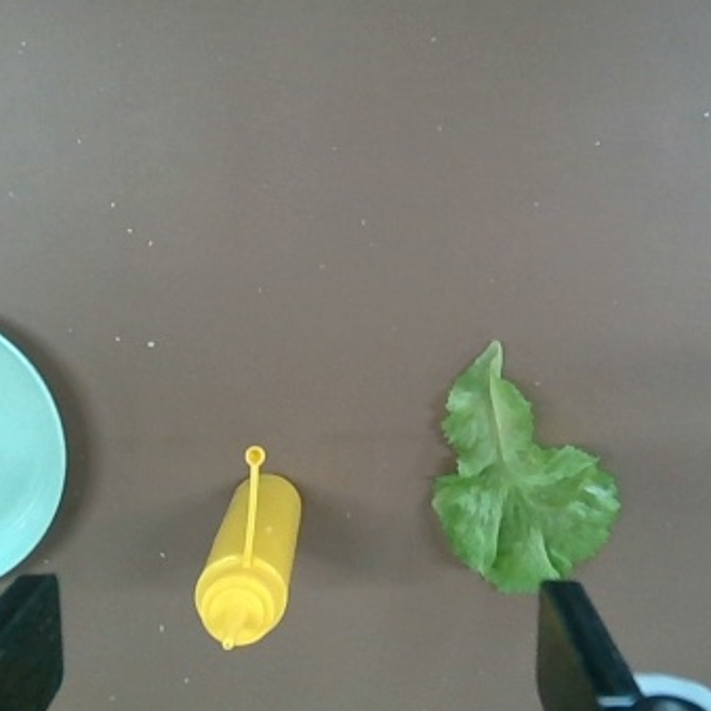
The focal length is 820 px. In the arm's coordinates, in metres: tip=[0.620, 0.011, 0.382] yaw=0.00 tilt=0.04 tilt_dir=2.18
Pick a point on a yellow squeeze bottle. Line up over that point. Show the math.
Yellow squeeze bottle: at (245, 577)
Going straight down, the gripper lands at: (353, 345)
Offset right in the picture ≈ -0.052 m
Offset up in the picture ≈ -0.099 m
Picture right, in the arm's axes = (cos(yaw), sin(yaw)) = (cos(0.00), sin(0.00)) = (1.000, 0.000)
Picture up, in the arm's axes = (-sin(yaw), cos(yaw)) = (0.000, 1.000)
Move = offset right × picture right + offset up × picture up = -0.052 × (1.000, 0.000) + (-0.099) × (0.000, 1.000) = (-0.052, -0.099) m
Target = tip + move = (0.620, 0.011) + (-0.052, -0.099) = (0.568, -0.088) m
Length of the move = √((-0.052)² + (-0.099)²) = 0.112 m
Lined up before the move (within 0.02 m)? 0.112 ≥ 0.02, so no
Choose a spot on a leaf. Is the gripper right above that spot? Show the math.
Leaf: at (526, 510)
Going straight down, the gripper lands at: (353, 345)
Offset right in the picture ≈ 0.116 m
Offset up in the picture ≈ -0.113 m
Picture right, in the arm's axes = (cos(yaw), sin(yaw)) = (cos(0.00), sin(0.00)) = (1.000, 0.000)
Picture up, in the arm's axes = (-sin(yaw), cos(yaw)) = (0.000, 1.000)
Move = offset right × picture right + offset up × picture up = 0.116 × (1.000, 0.000) + (-0.113) × (0.000, 1.000) = (0.116, -0.113) m
Target = tip + move = (0.620, 0.011) + (0.116, -0.113) = (0.736, -0.102) m
Length of the move = √(0.116² + (-0.113)²) = 0.162 m
Lined up (within 0.02 m)? 0.162 ≥ 0.02, so no
